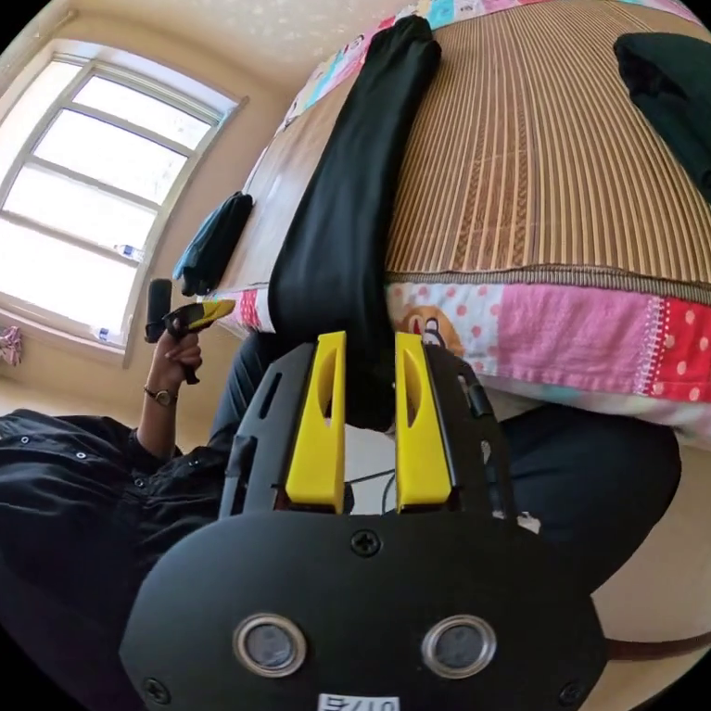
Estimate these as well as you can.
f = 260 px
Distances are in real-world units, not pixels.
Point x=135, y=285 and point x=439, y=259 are 73.9 inches apart.
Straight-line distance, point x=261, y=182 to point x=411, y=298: 39.9 inches.
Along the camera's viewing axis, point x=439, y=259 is 9.2 inches out.
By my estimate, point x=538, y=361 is 6.8 inches from the camera.
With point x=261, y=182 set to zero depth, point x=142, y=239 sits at 16.9 inches.
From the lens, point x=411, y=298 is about 10.0 inches away.
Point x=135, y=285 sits 50.6 inches from the camera.
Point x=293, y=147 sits 28.9 inches from the camera.
